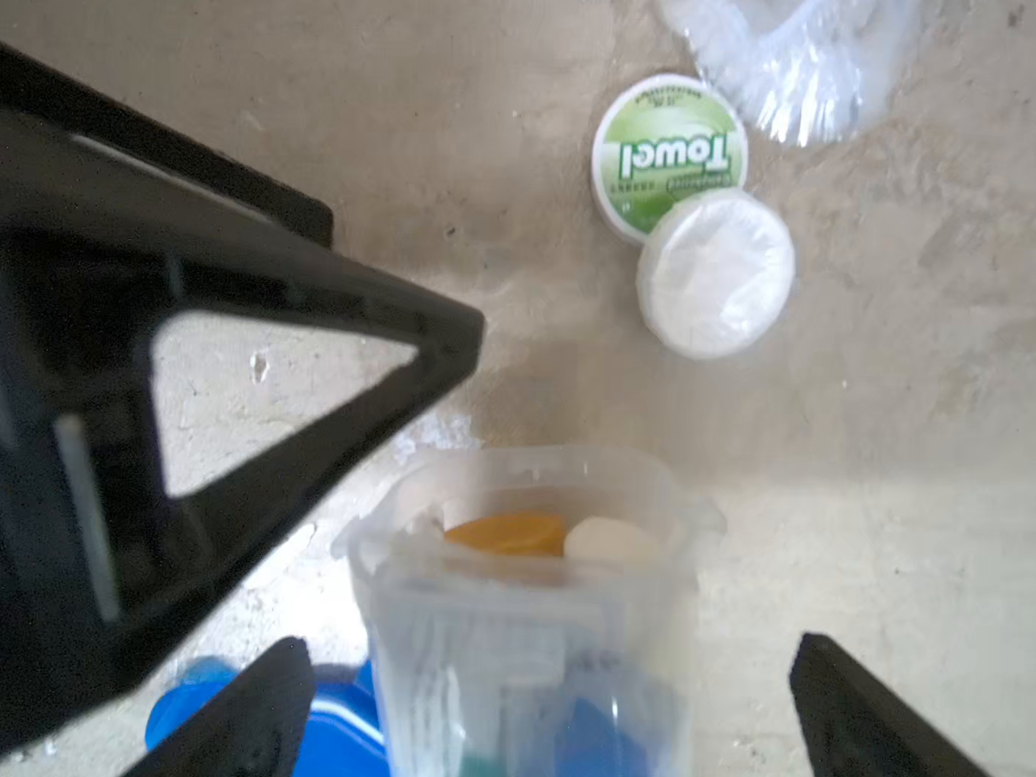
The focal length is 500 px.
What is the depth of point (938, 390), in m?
0.161
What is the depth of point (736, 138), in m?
0.146
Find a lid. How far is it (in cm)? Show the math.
Location: (668, 144)
Opposite edges: (593, 187), (733, 110)
Apparent size = sqrt((733 - 593)**2 + (187 - 110)**2) = 160 px
True size ~ 4.6 cm
Depth = focal length * true size / apparent size = 500 * 4.6 / 160 = 14.4 cm
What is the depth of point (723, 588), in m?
0.167
